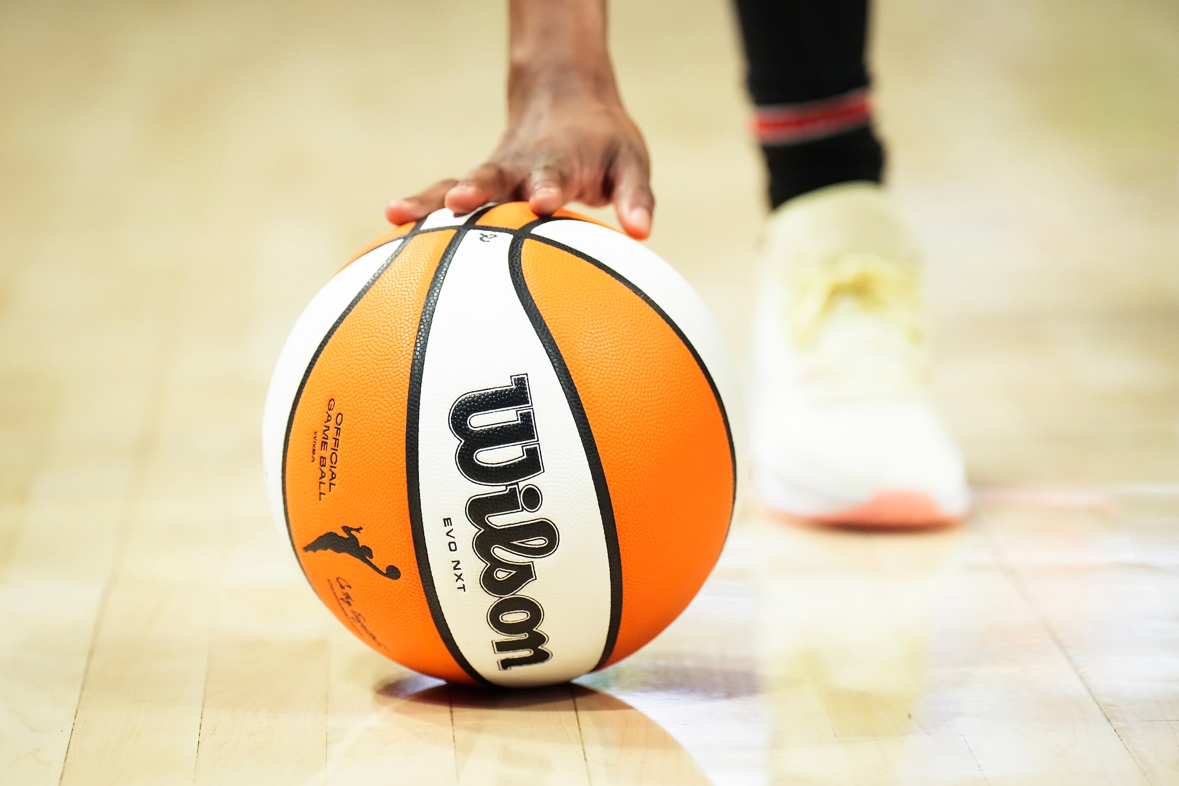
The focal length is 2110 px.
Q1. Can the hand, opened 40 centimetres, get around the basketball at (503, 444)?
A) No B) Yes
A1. B) Yes

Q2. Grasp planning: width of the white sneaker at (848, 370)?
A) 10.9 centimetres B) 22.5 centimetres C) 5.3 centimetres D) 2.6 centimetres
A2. A) 10.9 centimetres

